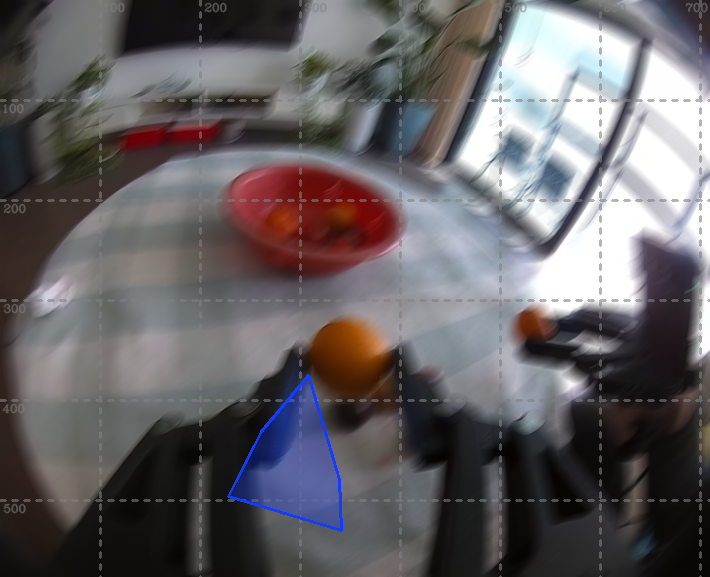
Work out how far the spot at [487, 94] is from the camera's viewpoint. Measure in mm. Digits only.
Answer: 2010
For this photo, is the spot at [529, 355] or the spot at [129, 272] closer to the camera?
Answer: spot at [529, 355]
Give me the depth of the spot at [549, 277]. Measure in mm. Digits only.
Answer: 1539
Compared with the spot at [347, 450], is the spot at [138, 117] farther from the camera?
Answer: Yes.
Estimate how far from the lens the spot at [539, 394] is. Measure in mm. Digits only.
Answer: 242
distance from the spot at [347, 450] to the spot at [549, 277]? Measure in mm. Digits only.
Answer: 1986
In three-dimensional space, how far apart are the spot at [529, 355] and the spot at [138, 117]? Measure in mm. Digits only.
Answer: 2302
